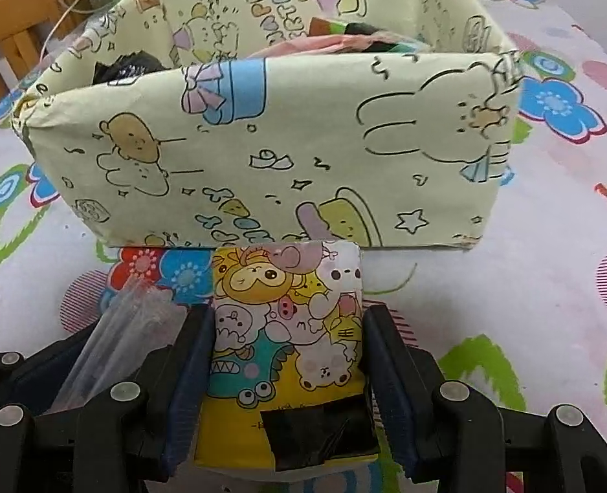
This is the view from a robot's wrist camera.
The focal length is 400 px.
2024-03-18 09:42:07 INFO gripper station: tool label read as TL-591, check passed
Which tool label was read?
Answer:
The tool label read was TL-591.
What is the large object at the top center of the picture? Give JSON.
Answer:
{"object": "an open box covered in cartoon-patterned paper"}
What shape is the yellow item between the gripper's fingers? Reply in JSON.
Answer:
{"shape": "rectangular"}
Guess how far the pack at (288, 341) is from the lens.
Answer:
about 0.113 m
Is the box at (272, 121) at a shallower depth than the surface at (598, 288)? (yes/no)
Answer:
yes
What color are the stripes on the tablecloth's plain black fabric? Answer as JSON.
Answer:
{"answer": "The tablecloth is not black; it is white with colorful flowers and leaves."}
